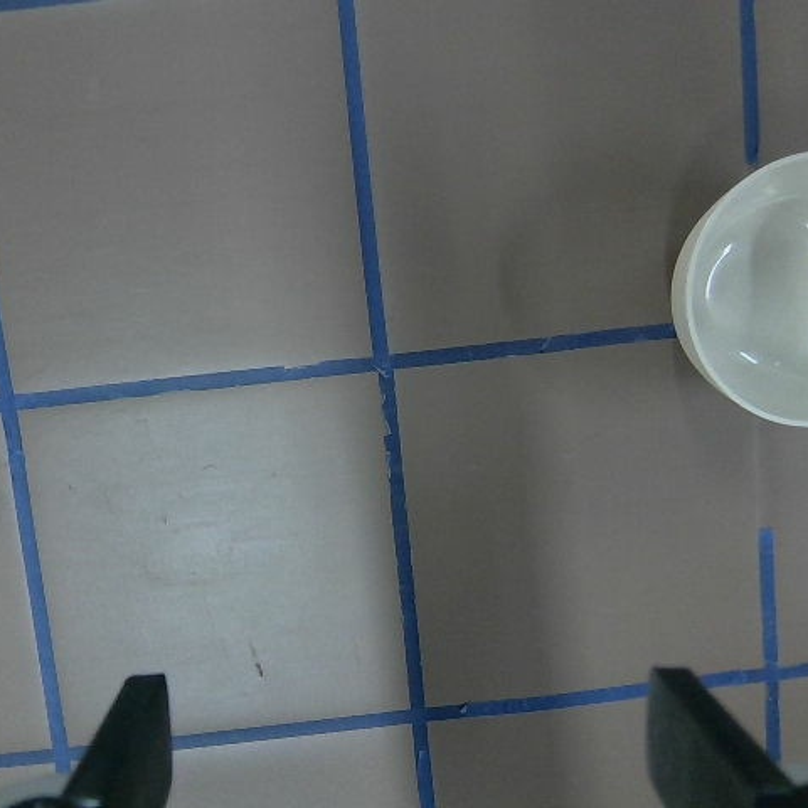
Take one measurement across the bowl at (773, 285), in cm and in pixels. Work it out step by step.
Physical size ≈ 14.0 cm
Edge pixels: (774, 162), (774, 419)
Size in pixels = 419 − 162 = 257 px
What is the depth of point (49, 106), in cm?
47.2
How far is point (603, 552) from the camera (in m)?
0.514
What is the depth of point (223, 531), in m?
0.506
